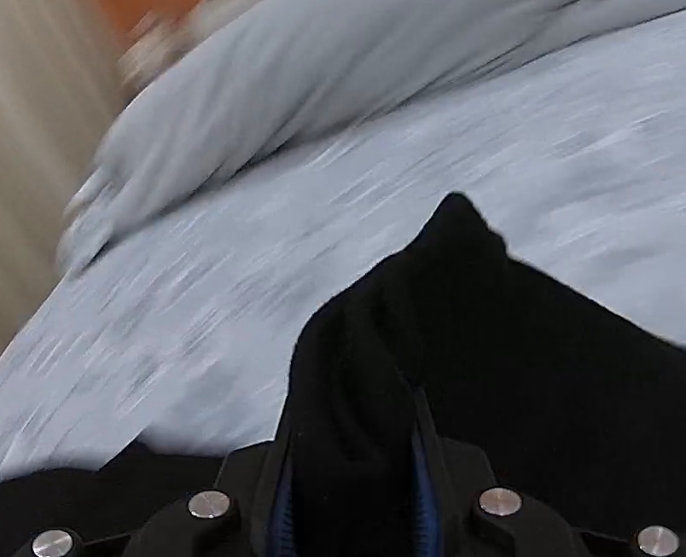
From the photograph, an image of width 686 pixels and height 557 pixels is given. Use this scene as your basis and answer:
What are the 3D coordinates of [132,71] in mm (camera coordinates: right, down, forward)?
(-915, -892, 2029)

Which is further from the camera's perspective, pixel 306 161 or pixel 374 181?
pixel 306 161

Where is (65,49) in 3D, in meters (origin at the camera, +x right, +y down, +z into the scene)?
(-1.190, -0.970, 1.868)

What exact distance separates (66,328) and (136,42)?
186.1 cm

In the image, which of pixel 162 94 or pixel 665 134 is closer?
pixel 665 134

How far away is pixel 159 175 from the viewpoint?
97.1 cm

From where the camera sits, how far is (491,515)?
0.074 m

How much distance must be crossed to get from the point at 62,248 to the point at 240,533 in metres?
1.138

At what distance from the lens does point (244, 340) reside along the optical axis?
1.700ft

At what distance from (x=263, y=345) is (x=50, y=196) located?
5.368 ft

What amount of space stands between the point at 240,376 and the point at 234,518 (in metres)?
0.406

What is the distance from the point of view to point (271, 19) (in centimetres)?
83.7

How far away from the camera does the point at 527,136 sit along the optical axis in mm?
587

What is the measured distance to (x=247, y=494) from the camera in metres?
0.085

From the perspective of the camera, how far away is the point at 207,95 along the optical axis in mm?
897

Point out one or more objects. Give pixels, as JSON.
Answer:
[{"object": "black pants", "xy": [402, 310]}]

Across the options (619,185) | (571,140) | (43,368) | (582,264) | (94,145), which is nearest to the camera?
(582,264)

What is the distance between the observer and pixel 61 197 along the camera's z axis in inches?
69.78
